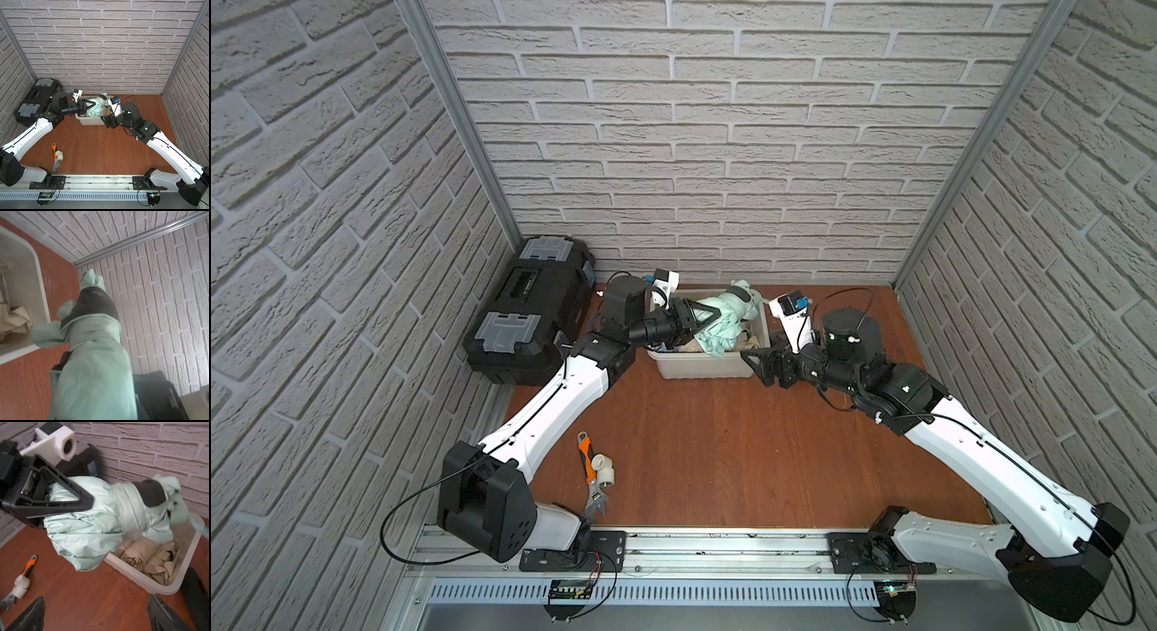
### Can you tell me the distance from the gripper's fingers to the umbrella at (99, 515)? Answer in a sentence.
The gap is 0.094 meters.

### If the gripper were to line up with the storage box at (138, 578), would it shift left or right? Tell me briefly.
From what I can see, right.

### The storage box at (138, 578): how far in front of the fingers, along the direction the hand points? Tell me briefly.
Close to 0.136 meters.

